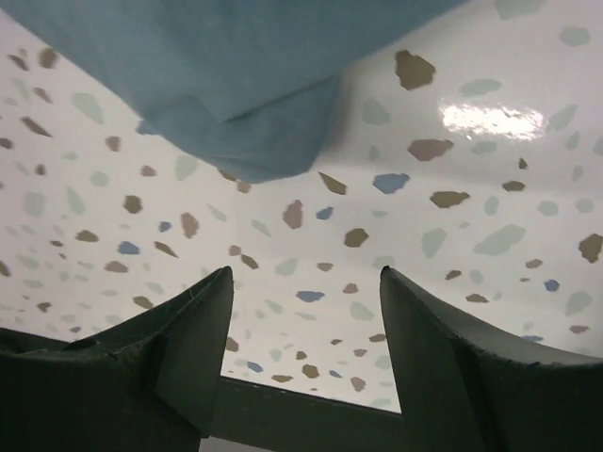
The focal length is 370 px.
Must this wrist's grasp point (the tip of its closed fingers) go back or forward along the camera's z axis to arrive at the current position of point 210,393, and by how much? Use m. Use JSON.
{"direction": "back", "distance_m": 0.034}

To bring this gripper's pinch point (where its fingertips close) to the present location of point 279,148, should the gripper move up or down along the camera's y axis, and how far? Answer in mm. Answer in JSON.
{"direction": "up", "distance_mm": 56}

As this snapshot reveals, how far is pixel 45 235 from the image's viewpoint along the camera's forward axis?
0.28 meters

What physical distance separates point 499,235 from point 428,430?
0.15 m

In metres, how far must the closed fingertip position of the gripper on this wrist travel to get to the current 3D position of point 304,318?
0.13

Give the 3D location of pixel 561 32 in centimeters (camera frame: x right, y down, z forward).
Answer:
(10.1, -8.0, 14.6)

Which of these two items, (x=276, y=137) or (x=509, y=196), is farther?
(x=509, y=196)

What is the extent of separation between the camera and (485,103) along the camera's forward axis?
0.17 metres

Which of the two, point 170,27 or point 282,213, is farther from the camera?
point 282,213

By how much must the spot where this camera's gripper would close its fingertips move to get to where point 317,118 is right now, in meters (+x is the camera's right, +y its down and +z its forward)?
(0.005, -0.067, 0.012)

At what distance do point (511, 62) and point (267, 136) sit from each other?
0.11 metres

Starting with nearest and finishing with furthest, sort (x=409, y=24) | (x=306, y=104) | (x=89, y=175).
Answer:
(x=409, y=24) < (x=306, y=104) < (x=89, y=175)

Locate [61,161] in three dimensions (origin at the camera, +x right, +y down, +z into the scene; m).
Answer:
(-0.156, -0.044, 0.232)

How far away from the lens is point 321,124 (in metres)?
0.17

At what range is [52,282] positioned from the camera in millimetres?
307

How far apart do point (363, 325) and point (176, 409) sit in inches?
7.66

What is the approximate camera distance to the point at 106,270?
0.935 ft

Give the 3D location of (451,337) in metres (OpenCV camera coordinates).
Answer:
(0.030, 0.022, 0.077)

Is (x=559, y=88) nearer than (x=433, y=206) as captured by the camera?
Yes

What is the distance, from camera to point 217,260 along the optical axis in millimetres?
256

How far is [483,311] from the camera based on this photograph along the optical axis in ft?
0.78

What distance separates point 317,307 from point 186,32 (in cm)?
18.8

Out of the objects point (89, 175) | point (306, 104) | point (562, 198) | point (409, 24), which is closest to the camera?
point (409, 24)

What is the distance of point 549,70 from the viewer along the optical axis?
6.08 inches

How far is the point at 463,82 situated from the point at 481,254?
0.325ft

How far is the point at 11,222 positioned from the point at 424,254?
29.6 cm

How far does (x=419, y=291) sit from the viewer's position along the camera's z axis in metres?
0.11
